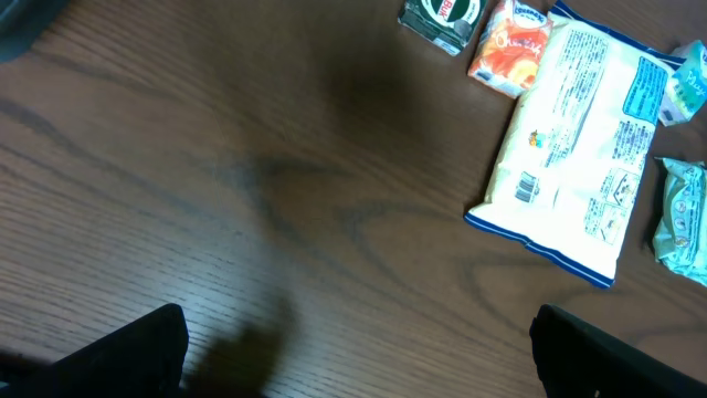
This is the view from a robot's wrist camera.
**How far is the barcode at (526, 187) laterally from where the fingertips are? In centimeters, please.**
14.1 centimetres right.

**How far is the packet at (516, 33) laterally from where the fingertips are? In centimeters, please.**
13.6 centimetres right.

**How far forward until the jaws are level with the barcode at (526, 187)? In centimeters, please.**
Roughly 19.9 centimetres.

